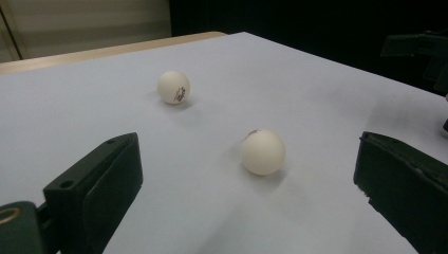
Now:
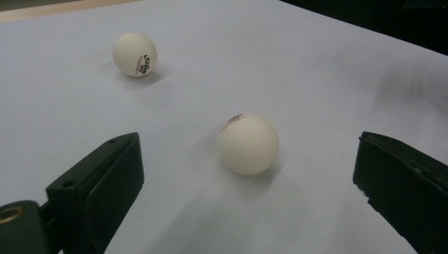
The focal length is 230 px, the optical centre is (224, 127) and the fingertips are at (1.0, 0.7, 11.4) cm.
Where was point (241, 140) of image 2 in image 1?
[258, 146]
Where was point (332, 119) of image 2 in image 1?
[331, 138]
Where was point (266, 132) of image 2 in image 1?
[277, 141]
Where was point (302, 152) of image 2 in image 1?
[305, 162]
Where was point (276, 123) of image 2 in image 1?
[284, 140]
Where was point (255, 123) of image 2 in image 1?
[268, 135]
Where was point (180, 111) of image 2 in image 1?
[208, 130]
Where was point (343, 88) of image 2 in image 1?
[340, 115]
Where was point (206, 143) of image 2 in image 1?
[229, 153]
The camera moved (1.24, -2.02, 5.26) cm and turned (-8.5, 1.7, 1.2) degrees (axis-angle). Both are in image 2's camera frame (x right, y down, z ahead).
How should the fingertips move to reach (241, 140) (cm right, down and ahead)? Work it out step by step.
Same point in image 1: (258, 146)
Lens distortion: small
Corrected for the turn = (258, 146) rotated by (8.5, -1.7, -1.2) degrees = (251, 111)
Shift in y = 111 - 140 = -29 px
Pixels from centre = 111 - 127 = -16 px
Depth = (focal length * move down - pixels from centre * move ahead) / shift = (230 * (-2.02) - (-16) * 5.26) / (-29) = (-464.6 - (-84.16)) / (-29) = -380.44 / (-29) = 13.1 cm
Right of the camera = (x - centre x) * depth / focal length = (241 - 224) * 13.1 / 230 = 1.0 cm
Down from the camera = (y - centre y) * depth / focal length = (140 - 127) * 13.1 / 230 = 0.7 cm
From the fingertips = (right, down, depth) - fingertips = (1.0, 0.7, 13.1) - (1.0, 0.7, 11.4) = (0.0, 0.0, 1.7) cm
Between the fingers? no
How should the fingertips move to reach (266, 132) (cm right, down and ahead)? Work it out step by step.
Same point in image 1: (277, 141)
Lens distortion: small
Corrected for the turn = (277, 141) rotated by (8.5, -1.7, -1.2) degrees = (270, 106)
Shift in y = 106 - 132 = -26 px
Pixels from centre = 106 - 127 = -21 px
Depth = (focal length * move down - pixels from centre * move ahead) / shift = (230 * (-2.02) - (-21) * 5.26) / (-26) = (-464.6 - (-110.46)) / (-26) = -354.14 / (-26) = 13.6 cm
Right of the camera = (x - centre x) * depth / focal length = (266 - 224) * 13.6 / 230 = 2.5 cm
Down from the camera = (y - centre y) * depth / focal length = (132 - 127) * 13.6 / 230 = 0.3 cm
From the fingertips = (right, down, depth) - fingertips = (2.5, 0.3, 13.6) - (1.0, 0.7, 11.4) = (1.5, -0.4, 2.2) cm
Between the fingers? no
